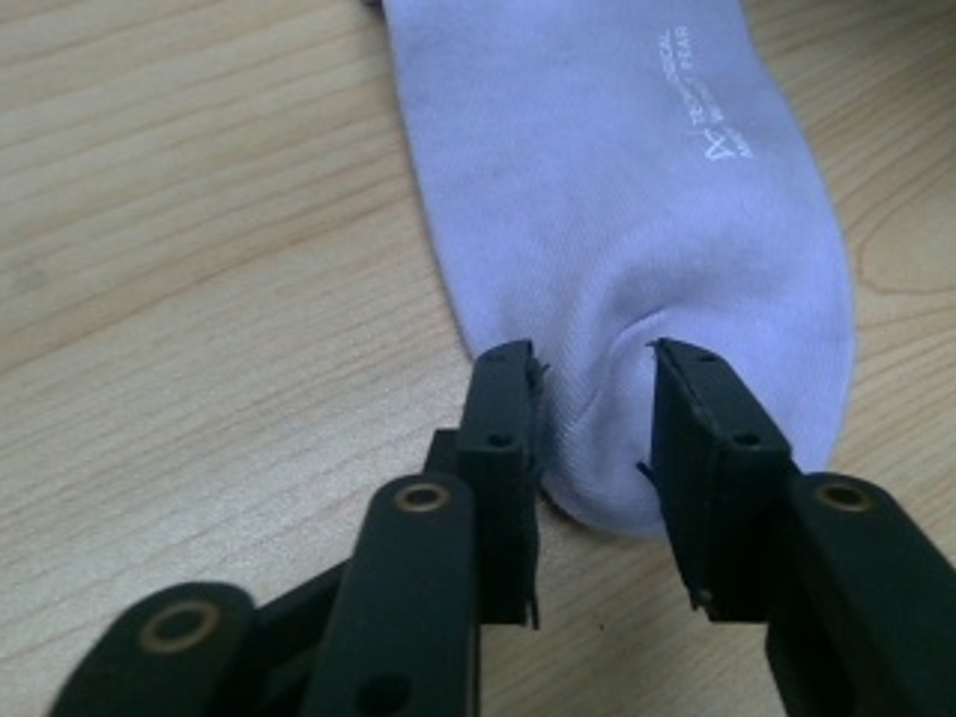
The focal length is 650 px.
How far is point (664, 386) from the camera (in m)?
0.087
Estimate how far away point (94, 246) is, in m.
0.116
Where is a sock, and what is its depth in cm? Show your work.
Position in the image: (613, 165)
Edges: (450, 293), (816, 171)
Span in the image = √((816 − 450)² + (293 − 171)²) = 386 px
Actual span ≈ 7.0 cm
Distance = focal length × actual span ÷ span in the image = 650 × 7.0 ÷ 386 = 11.8 cm
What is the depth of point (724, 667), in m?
0.103
